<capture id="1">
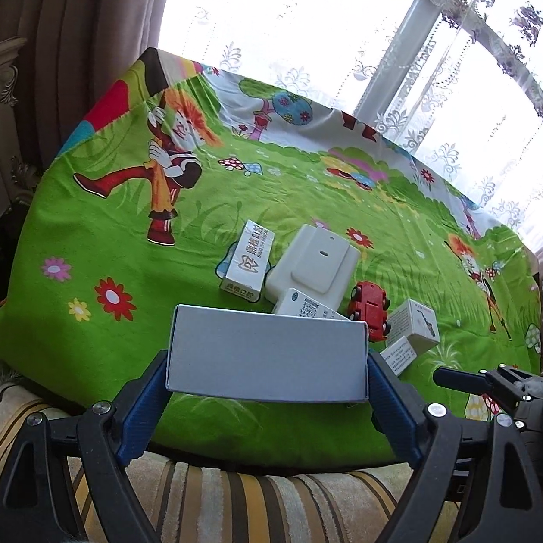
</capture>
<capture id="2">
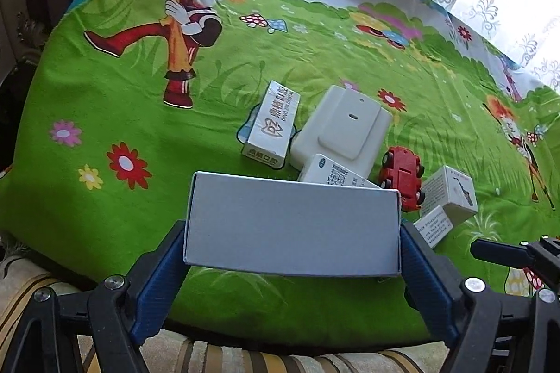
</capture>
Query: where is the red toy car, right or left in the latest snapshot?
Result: Right
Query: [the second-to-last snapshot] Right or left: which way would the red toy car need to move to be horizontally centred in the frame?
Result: Left
